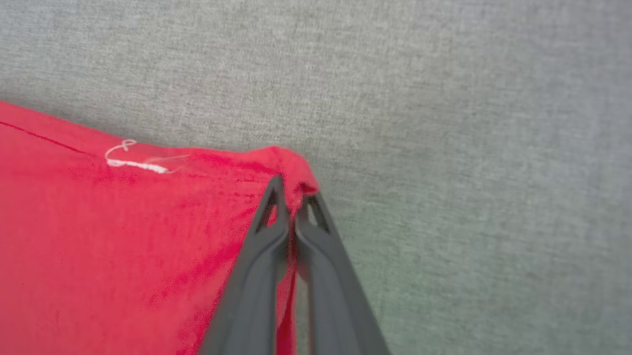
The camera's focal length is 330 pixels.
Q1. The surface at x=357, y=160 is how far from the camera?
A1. 0.126 meters

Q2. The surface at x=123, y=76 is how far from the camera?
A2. 0.136 meters

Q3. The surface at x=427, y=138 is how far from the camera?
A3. 0.125 meters

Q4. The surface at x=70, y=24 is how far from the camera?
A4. 0.142 meters

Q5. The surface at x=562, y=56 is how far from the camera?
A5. 0.126 meters

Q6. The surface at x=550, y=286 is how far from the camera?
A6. 0.119 meters

